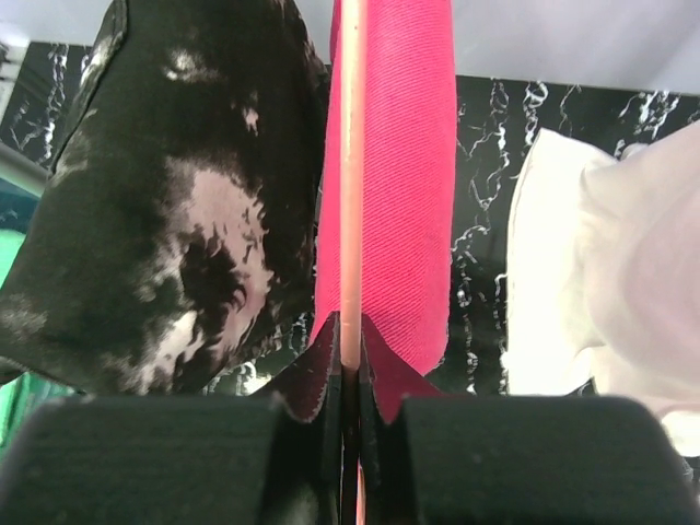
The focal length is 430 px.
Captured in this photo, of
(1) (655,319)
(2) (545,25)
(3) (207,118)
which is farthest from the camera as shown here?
(2) (545,25)

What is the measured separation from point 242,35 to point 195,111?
0.054 metres

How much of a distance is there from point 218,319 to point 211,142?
0.089 metres

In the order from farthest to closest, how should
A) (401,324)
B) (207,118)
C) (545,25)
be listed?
1. (545,25)
2. (207,118)
3. (401,324)

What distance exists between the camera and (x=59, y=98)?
601mm

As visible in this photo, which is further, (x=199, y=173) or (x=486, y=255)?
(x=486, y=255)

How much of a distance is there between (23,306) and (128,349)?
0.041 meters

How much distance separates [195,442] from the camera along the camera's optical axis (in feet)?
0.104

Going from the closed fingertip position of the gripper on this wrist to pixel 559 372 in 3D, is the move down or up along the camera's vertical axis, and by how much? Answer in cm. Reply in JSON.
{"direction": "down", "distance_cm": 9.2}

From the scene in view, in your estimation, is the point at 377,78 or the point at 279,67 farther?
the point at 279,67

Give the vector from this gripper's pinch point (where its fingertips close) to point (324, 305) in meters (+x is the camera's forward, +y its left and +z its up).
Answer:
(0.015, 0.010, 0.005)

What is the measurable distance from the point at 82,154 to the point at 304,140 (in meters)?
0.164

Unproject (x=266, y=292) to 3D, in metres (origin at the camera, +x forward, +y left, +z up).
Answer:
(0.273, 0.056, -0.016)

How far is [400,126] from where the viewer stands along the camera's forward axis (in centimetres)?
17.0

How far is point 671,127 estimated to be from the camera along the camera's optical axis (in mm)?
506

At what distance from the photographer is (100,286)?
17.2 cm

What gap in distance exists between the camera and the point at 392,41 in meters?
0.170

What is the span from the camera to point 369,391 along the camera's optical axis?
0.088 metres

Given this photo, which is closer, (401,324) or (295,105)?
(401,324)

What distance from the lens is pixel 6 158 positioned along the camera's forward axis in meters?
0.323

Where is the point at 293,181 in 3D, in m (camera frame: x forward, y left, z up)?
(0.299, 0.042, 0.060)

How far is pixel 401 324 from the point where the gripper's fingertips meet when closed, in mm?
26

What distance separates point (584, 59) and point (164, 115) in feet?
1.610

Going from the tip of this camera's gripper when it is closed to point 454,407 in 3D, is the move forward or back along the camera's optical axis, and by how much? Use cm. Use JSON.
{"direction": "back", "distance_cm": 11.5}

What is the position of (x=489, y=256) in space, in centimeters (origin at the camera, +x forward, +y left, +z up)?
(49.3, -15.6, 1.2)

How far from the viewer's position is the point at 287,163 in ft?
0.940

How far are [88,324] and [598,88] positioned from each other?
1.959ft
